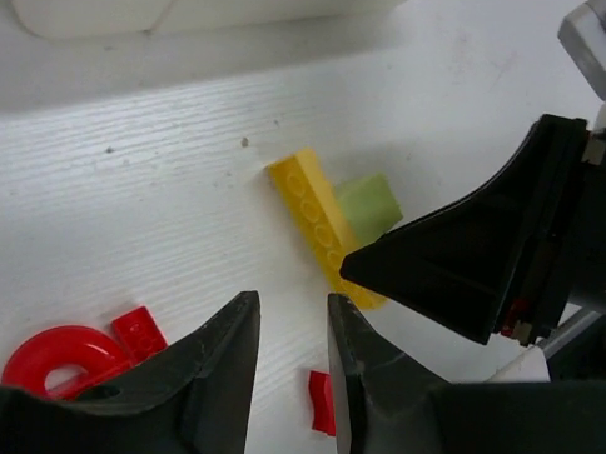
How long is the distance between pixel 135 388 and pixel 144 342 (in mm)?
147

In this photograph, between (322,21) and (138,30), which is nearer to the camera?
(138,30)

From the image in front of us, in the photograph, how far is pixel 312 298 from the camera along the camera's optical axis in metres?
0.28

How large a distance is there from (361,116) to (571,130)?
0.15 meters

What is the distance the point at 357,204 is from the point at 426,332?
110mm

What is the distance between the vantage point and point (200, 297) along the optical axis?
0.24 m

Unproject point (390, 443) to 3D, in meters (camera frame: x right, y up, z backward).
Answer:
(0.008, -0.021, -0.046)

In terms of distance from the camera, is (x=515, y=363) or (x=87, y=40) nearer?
(x=87, y=40)

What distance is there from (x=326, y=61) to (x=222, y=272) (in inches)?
5.77

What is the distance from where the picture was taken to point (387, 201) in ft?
0.96

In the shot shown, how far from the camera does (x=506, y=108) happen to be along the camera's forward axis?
40.7cm

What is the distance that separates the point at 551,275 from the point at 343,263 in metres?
0.10

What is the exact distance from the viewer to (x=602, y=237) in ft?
0.65

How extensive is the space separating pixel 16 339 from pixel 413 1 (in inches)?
12.85

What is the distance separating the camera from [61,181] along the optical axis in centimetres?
21.6

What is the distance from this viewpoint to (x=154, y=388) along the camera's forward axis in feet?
0.25

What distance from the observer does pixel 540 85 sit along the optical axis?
17.34 inches

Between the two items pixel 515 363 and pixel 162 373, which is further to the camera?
pixel 515 363

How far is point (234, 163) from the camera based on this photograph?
26.2 centimetres

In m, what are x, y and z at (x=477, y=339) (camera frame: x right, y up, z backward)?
(0.078, -0.050, -0.213)

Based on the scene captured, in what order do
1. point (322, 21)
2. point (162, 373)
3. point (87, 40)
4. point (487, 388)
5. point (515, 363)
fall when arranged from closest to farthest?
point (487, 388) < point (162, 373) < point (87, 40) < point (322, 21) < point (515, 363)

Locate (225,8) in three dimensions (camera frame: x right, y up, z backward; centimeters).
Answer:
(-3.6, 10.3, -23.6)

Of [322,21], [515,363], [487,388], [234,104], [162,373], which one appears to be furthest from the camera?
[515,363]
